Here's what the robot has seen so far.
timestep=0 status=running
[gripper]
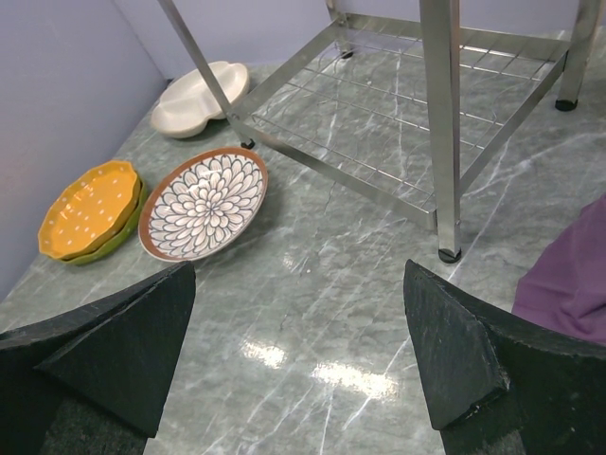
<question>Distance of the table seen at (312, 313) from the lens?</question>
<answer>Looks like 41.4cm.</answer>
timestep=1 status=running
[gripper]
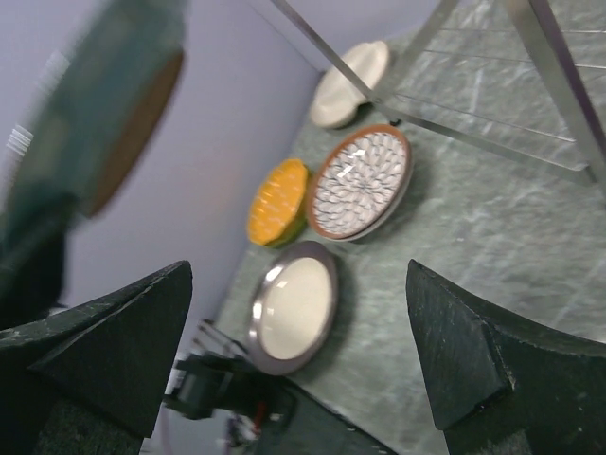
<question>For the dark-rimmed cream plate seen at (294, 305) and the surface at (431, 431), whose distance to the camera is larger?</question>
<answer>That's the dark-rimmed cream plate seen at (294, 305).</answer>
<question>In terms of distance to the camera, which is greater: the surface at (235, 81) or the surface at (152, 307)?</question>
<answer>It's the surface at (235, 81).</answer>
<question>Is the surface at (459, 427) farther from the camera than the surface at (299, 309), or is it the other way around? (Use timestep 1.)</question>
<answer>The surface at (299, 309), I'd say.</answer>
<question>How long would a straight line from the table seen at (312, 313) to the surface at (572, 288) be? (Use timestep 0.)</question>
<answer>Close to 24.5cm.</answer>
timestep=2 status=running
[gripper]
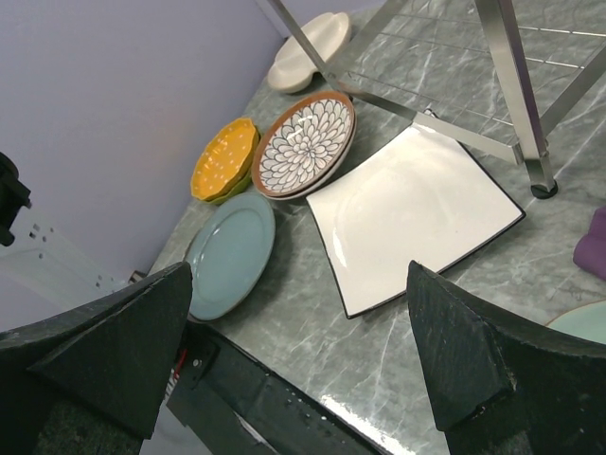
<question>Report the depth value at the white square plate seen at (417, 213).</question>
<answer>44.5cm, roughly.</answer>
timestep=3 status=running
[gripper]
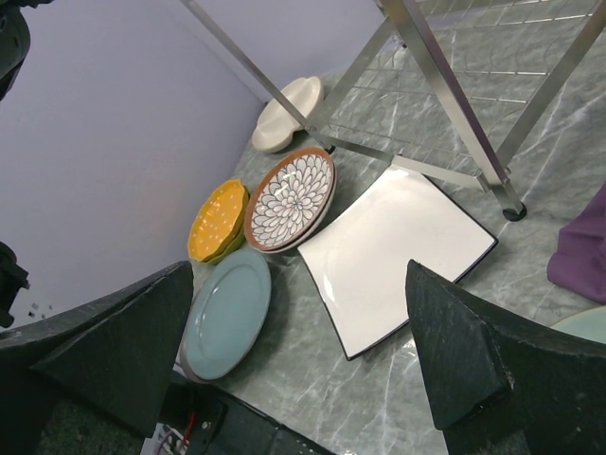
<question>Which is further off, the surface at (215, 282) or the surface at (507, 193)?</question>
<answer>It's the surface at (215, 282).</answer>
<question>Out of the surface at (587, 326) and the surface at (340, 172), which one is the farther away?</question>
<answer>My answer is the surface at (340, 172).</answer>
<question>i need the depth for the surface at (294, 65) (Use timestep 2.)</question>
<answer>That's 79.6cm.</answer>
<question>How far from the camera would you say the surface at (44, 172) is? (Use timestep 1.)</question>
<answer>About 17.6cm from the camera.</answer>
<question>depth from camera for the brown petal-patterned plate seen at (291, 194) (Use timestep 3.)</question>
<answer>That's 68.9cm.</answer>
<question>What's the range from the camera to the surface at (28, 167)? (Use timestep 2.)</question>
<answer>I'd say 67.0cm.</answer>
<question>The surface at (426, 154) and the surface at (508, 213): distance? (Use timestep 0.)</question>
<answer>Roughly 13.5cm in a straight line.</answer>
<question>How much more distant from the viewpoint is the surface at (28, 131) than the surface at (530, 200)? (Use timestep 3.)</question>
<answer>Close to 29.3cm.</answer>
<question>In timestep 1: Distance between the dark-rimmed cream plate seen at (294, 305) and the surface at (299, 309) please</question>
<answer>approx 1.7cm</answer>
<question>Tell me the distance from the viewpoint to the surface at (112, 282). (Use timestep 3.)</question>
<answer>I'd say 79.7cm.</answer>
